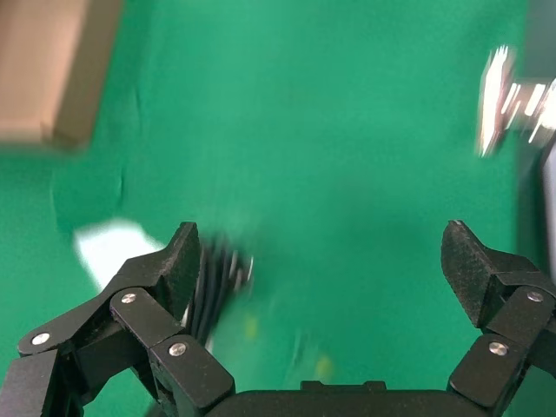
[request] What is the depth value of the box at pixel (7, 69)? Report lengths in centimeters. Return JSON.
[reply] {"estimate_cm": 45.4}
[request] distance camera the point at (444, 360)
Report lengths in centimeters. Return JSON.
[reply] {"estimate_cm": 27.9}
[request] Judging by depth only, is the point at (475, 355) nearer to the viewer than the point at (337, 344)? Return JSON.
[reply] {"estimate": true}
